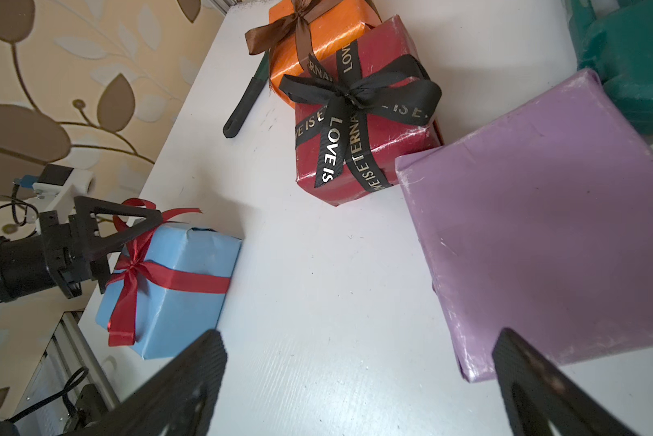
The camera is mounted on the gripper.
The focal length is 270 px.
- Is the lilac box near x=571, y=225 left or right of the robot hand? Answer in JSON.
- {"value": "right"}
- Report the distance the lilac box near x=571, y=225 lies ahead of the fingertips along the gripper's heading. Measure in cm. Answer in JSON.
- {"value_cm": 6.5}
